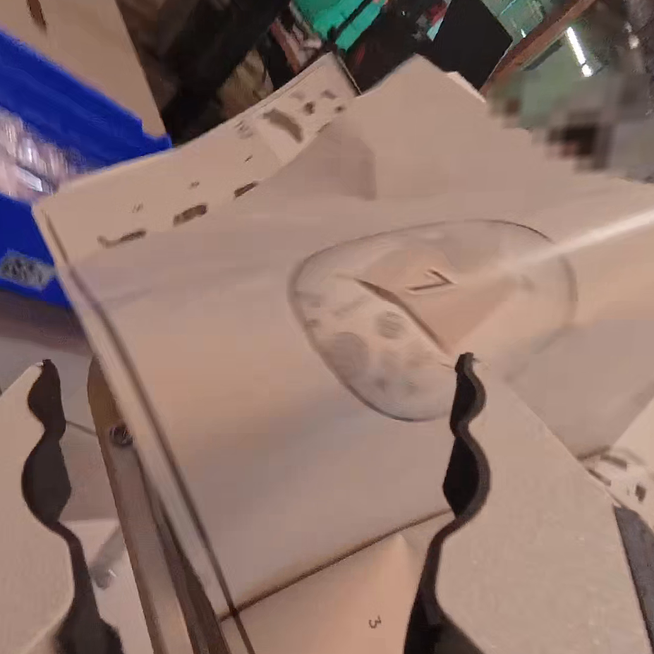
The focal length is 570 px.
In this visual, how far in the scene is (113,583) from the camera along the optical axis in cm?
37.0

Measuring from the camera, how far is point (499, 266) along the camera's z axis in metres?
0.20

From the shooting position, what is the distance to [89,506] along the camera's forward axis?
1.300ft

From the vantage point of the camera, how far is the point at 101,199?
32.2 centimetres

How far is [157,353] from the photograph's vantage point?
16.1 cm

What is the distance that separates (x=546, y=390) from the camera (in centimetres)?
21.2

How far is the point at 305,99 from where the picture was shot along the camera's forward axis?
352 mm
